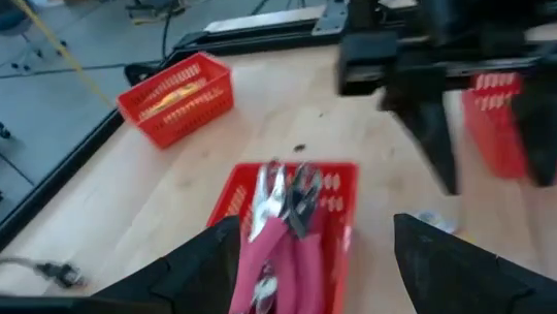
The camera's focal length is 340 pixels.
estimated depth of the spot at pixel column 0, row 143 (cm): 273.9
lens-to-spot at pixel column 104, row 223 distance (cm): 39.0
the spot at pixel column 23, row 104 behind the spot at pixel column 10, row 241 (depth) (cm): 282.1
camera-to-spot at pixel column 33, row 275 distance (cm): 35.9
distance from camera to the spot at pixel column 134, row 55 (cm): 328.7
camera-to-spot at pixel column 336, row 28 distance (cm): 55.3
